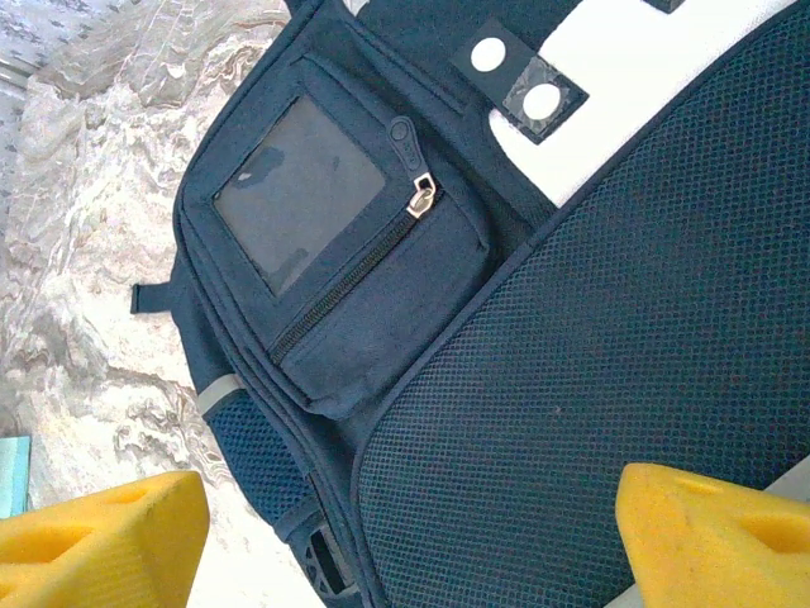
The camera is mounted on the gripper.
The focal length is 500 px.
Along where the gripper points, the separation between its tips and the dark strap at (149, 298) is 30 cm.
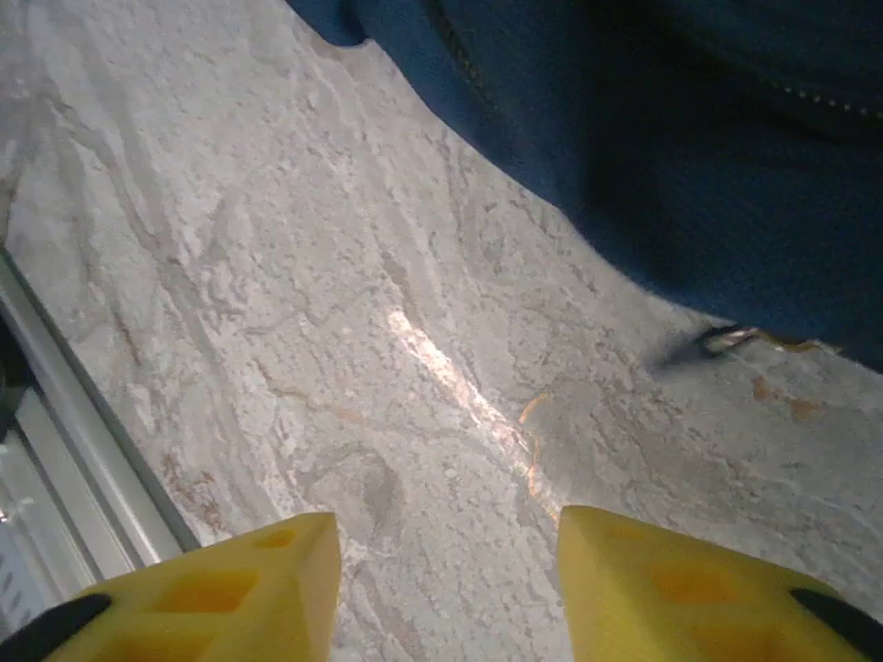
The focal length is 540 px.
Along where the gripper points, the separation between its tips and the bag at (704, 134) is 4 cm.
